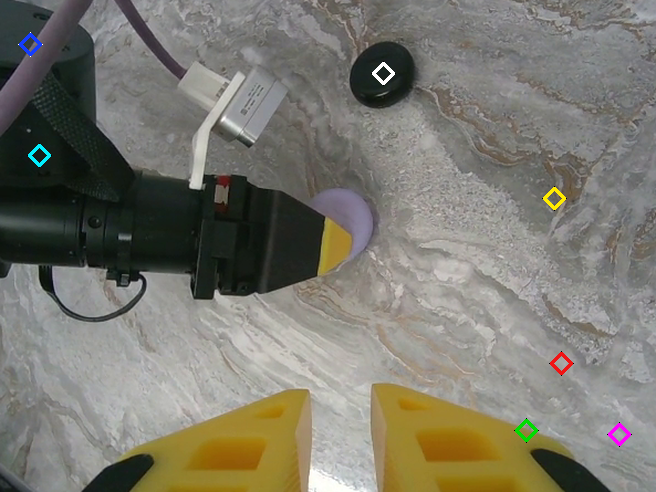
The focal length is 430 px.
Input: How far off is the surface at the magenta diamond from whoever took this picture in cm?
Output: I'd say 21.8 cm.
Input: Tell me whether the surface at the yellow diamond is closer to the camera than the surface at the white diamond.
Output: Yes
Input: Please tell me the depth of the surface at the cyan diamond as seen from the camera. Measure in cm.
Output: Depth: 18.1 cm.
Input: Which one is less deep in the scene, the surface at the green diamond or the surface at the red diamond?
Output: The closer one is the surface at the green diamond.
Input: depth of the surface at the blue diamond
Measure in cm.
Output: Maybe 16.9 cm.
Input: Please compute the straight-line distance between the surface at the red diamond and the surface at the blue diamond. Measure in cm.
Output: Approximately 29.3 cm.
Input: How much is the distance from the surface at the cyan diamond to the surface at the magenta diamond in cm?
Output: ~30.5 cm
